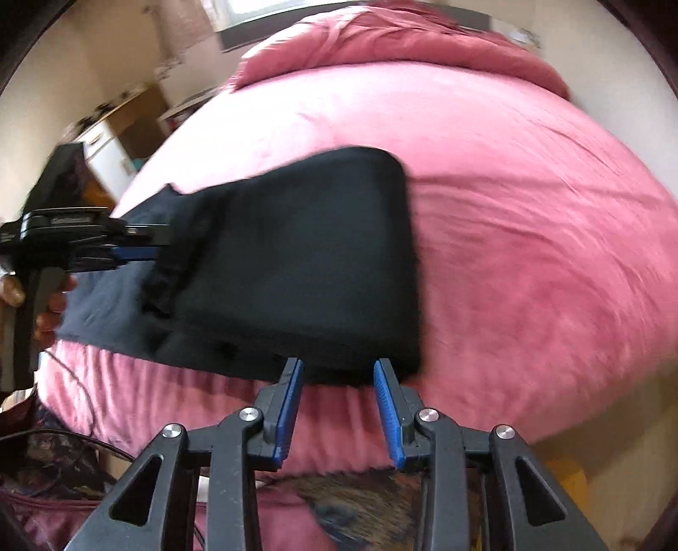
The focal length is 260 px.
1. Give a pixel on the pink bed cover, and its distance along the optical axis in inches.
(530, 233), 8 inches
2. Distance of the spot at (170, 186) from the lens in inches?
13 inches
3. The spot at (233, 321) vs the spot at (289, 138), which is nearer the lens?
The spot at (233, 321)
